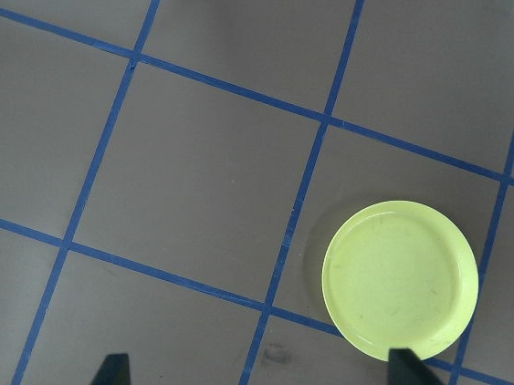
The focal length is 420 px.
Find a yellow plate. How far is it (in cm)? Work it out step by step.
Pixel: (401, 278)
Edge pixels: (321, 280), (477, 280)
Span in the image = 477 - 321 = 156 px
True span ≈ 18.4 cm
Depth = focal length · true span / span in the image = 420 · 18.4 / 156 = 49.5 cm
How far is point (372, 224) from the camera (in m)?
0.50
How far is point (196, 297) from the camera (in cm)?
48.8
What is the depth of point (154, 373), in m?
0.48
